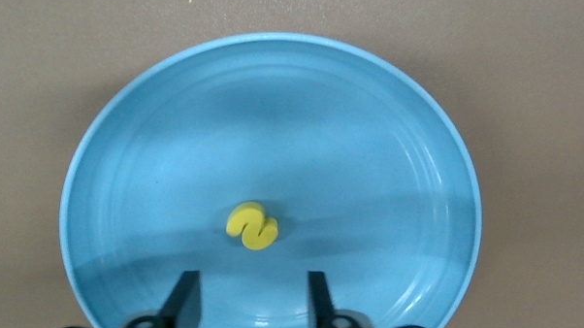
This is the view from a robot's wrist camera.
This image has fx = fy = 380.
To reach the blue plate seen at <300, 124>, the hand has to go right.
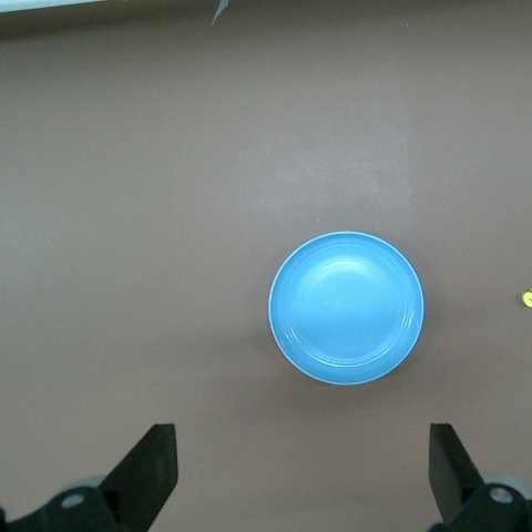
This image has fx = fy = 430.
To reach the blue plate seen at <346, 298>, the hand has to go right.
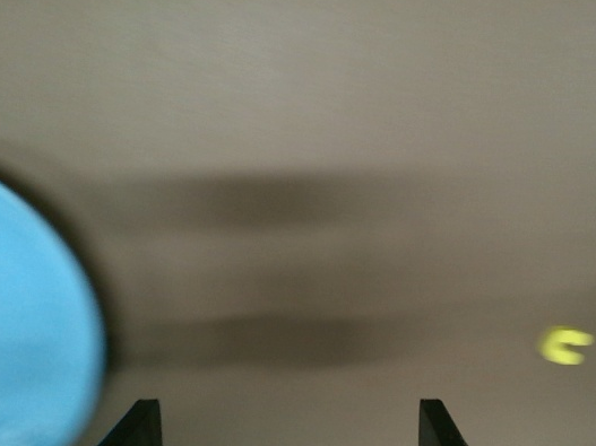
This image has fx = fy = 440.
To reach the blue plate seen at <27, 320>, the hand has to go left.
